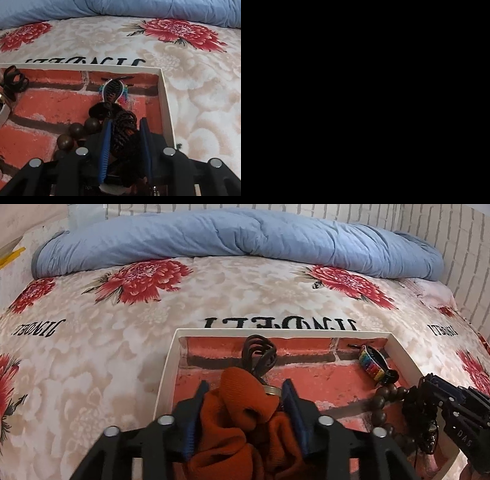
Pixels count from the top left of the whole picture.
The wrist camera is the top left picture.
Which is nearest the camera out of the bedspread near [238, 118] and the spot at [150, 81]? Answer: the bedspread near [238, 118]
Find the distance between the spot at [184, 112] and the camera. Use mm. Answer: 202 millimetres
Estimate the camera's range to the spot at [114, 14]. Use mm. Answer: 531 millimetres
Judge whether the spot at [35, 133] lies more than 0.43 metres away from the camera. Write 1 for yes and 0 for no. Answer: 0
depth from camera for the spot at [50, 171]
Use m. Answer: 0.071 metres
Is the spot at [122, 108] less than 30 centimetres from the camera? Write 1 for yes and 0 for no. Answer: 1
